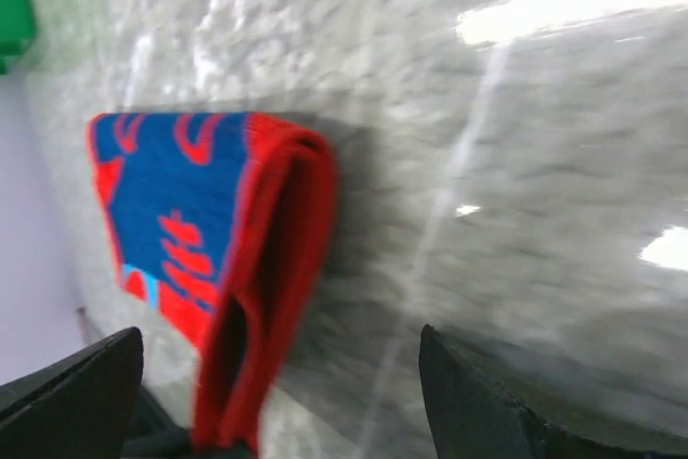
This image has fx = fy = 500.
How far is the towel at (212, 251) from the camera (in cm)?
18.9
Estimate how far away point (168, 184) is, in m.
0.244
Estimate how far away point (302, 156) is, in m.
0.144
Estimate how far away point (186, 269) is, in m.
0.259
